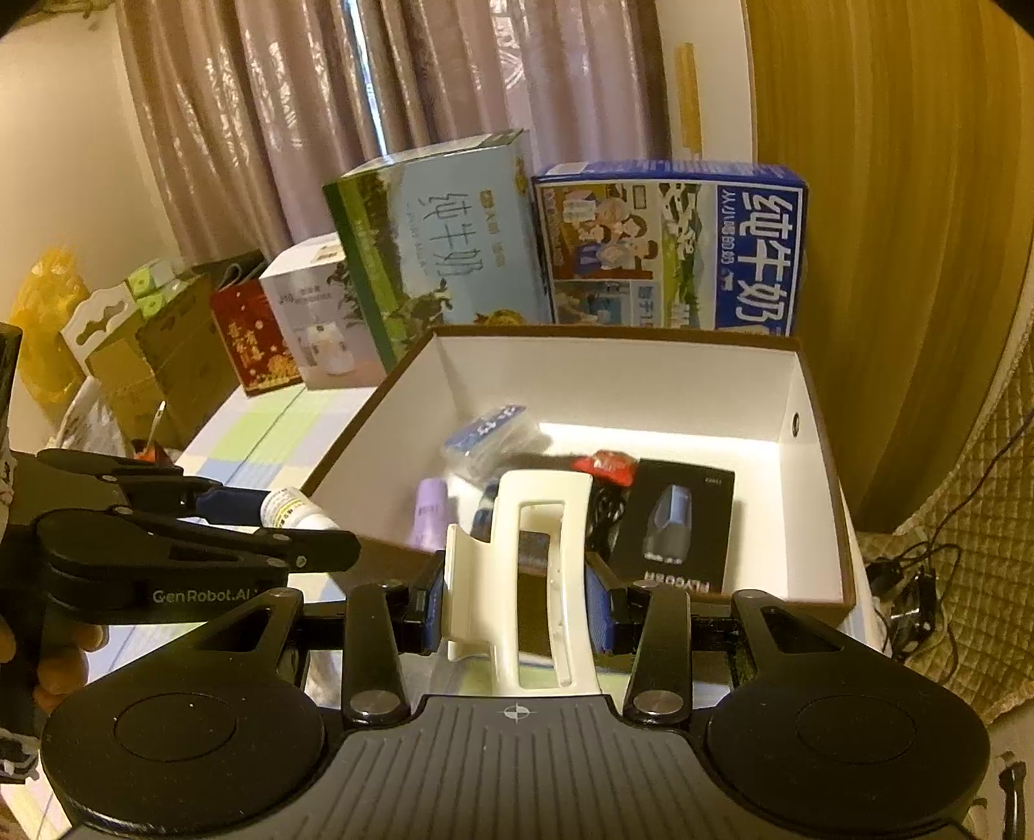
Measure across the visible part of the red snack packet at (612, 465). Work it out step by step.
Physical span: about 4.4 cm
Opposite edges: (584, 456), (634, 473)
Span in the image = sqrt((634 - 584)^2 + (473 - 456)^2) = 53 px
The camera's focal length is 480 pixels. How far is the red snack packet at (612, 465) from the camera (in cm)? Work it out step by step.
Distance from the camera = focal length * physical span / span in the image = 480 * 4.4 / 53 = 39.8 cm
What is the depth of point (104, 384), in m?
0.941
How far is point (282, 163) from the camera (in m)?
1.235
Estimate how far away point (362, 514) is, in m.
0.368
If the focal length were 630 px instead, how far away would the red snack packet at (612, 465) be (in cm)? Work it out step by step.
Distance from the camera = focal length * physical span / span in the image = 630 * 4.4 / 53 = 52.3 cm
